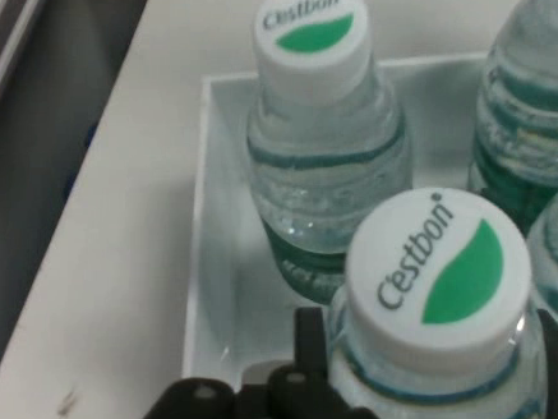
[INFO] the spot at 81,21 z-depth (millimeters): 812
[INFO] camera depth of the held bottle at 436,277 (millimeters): 141
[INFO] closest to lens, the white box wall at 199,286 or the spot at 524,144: spot at 524,144
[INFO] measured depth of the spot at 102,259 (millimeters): 409
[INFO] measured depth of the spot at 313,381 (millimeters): 129
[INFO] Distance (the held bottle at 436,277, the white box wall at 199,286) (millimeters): 182
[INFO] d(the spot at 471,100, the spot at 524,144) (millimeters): 94
